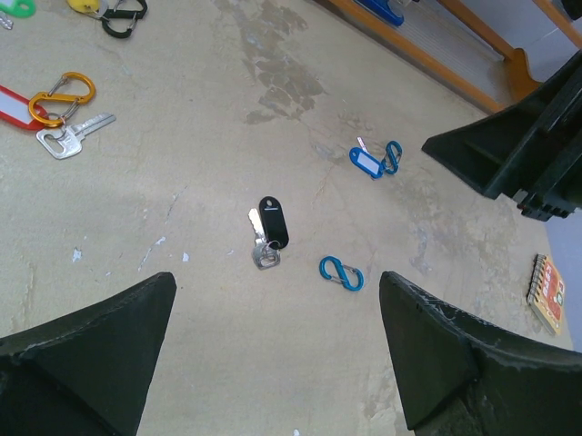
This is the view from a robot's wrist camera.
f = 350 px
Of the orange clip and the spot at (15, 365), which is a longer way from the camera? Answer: The orange clip
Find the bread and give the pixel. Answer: I'd need a view that shows the bread, and this one doesn't.
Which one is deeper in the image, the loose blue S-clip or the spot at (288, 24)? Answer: The spot at (288, 24)
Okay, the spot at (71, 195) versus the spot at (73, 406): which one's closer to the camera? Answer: The spot at (73, 406)
